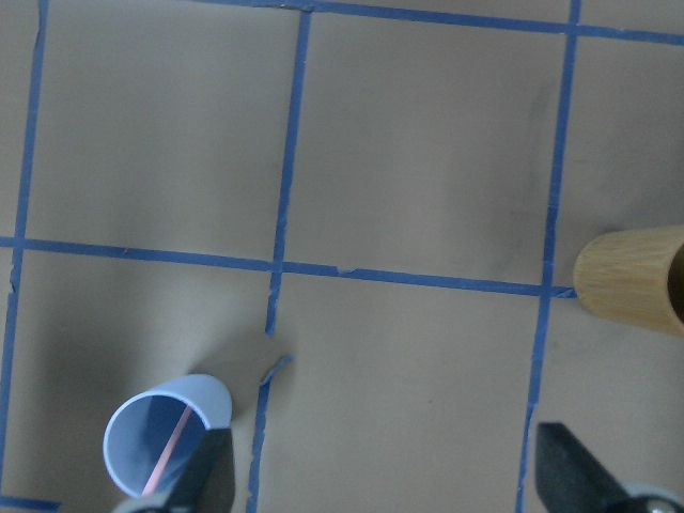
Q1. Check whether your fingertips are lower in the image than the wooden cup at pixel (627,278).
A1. yes

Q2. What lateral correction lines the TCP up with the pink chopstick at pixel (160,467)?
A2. left 6.2 inches

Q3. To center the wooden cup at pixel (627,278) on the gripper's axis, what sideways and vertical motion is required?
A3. right 7.7 inches and up 0.9 inches

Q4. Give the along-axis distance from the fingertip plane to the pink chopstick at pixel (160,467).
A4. 8.5 inches

